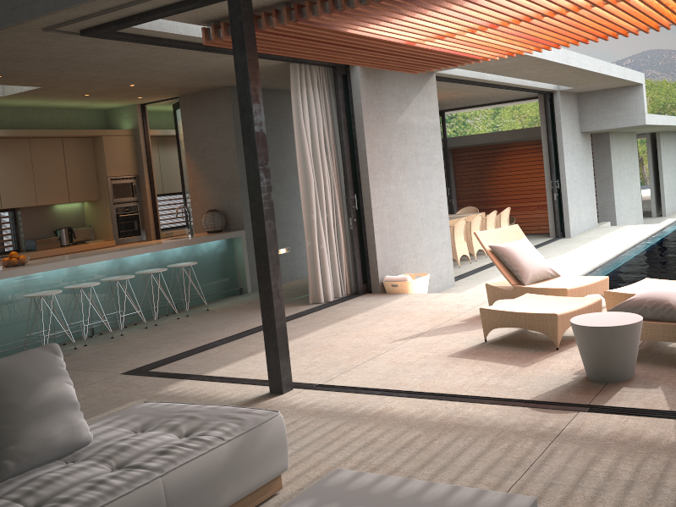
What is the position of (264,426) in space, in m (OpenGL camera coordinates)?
(-0.34, -0.81, -3.58)

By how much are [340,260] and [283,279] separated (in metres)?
2.06

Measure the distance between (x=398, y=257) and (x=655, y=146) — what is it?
65.0 ft

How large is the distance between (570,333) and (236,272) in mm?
5667

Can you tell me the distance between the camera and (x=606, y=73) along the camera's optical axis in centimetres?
1372

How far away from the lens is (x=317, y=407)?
503 cm

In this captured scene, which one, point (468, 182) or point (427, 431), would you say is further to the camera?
point (468, 182)

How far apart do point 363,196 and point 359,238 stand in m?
0.54

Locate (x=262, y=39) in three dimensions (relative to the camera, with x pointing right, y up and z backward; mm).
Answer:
(-662, 1885, -6538)

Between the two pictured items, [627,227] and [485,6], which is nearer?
[485,6]

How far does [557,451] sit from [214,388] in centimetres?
287

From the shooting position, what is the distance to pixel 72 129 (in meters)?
10.8

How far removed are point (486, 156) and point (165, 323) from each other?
1498cm

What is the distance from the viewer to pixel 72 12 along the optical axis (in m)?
5.71

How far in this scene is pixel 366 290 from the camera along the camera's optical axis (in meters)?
9.72

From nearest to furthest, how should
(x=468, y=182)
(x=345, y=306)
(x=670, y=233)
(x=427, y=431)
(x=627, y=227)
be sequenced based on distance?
(x=427, y=431), (x=345, y=306), (x=670, y=233), (x=627, y=227), (x=468, y=182)

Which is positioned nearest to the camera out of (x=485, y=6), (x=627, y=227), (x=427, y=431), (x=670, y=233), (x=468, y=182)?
(x=427, y=431)

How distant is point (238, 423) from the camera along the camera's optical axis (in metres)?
3.56

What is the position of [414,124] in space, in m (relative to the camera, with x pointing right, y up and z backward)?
(1.10, 1.83, -10.53)

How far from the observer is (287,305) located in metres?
9.29

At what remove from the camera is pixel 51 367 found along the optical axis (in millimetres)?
3475

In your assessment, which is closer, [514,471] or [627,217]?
[514,471]

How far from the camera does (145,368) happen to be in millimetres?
6726
